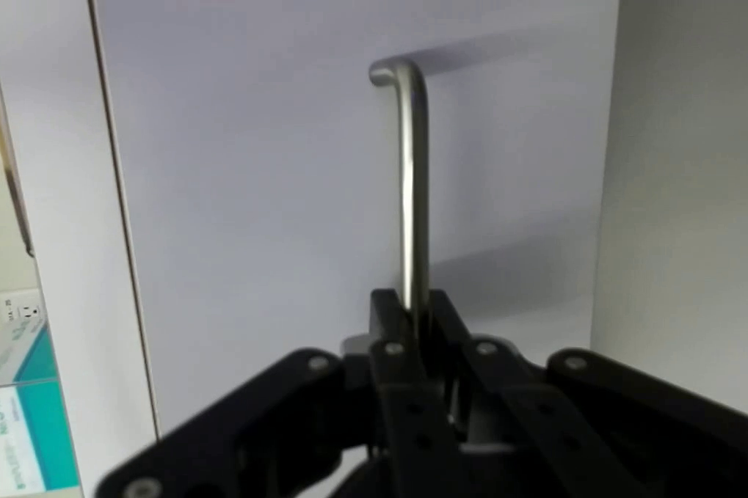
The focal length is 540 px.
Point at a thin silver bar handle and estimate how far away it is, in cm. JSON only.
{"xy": [412, 184], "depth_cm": 16.0}
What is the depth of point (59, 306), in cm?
23.1
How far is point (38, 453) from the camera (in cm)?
28.5
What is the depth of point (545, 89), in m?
0.179
